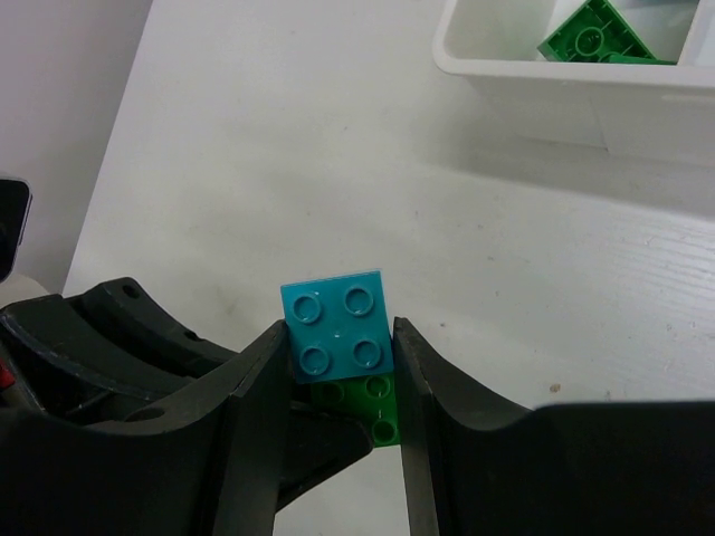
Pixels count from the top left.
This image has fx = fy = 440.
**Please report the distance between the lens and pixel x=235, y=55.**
approximately 409 millimeters

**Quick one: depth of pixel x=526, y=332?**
approximately 241 millimeters

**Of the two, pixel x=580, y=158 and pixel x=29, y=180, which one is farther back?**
pixel x=29, y=180

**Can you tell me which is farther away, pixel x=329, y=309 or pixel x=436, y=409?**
pixel x=329, y=309

